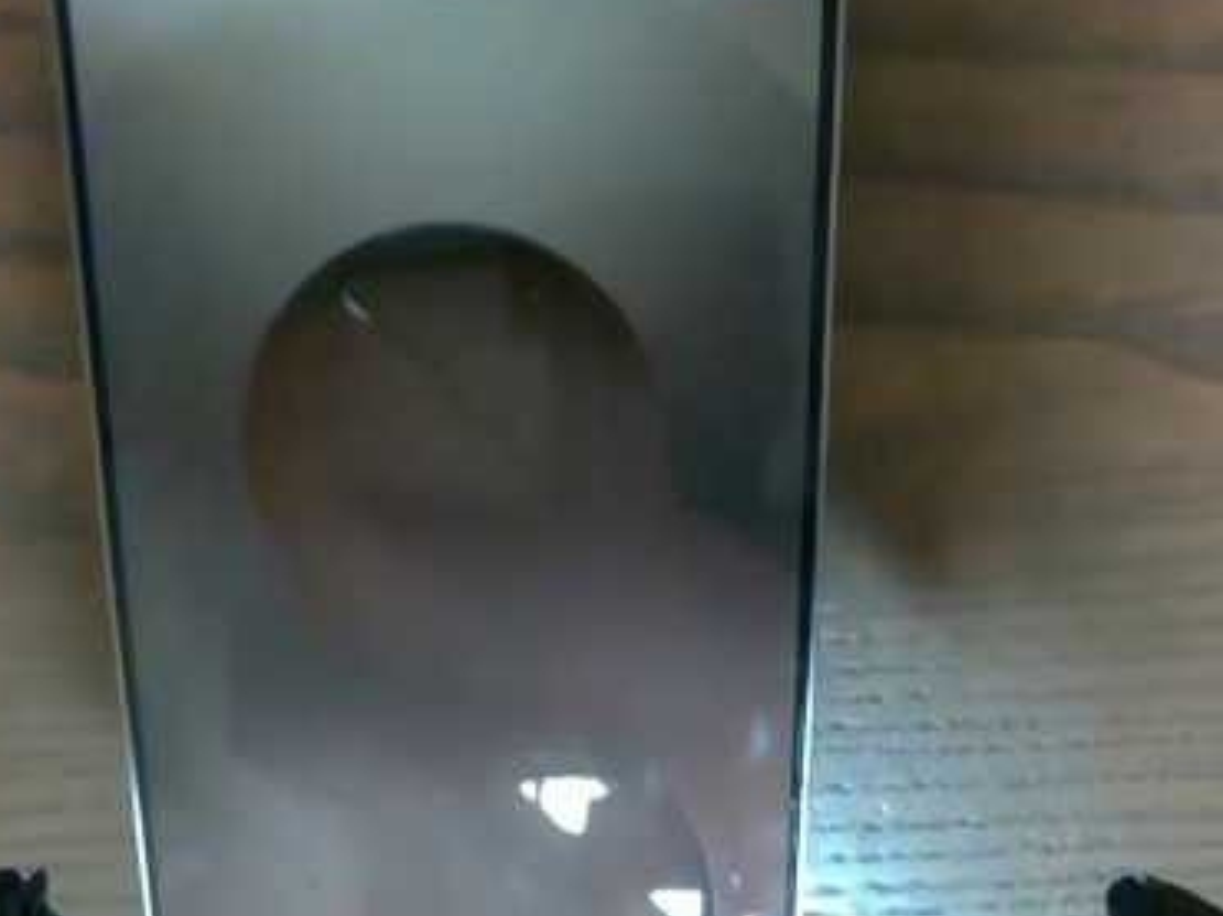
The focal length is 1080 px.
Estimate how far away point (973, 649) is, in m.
0.127
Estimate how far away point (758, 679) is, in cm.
12.4
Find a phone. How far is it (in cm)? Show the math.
Position in the image: (454, 176)
Opposite edges: (110, 558), (811, 558)
Size in pixels = 811 − 110 = 701 px
Physical size ≈ 8.0 cm
Depth = focal length × physical size / size in pixels = 1080 × 8.0 / 701 = 12.3 cm
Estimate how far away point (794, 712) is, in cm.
12.5
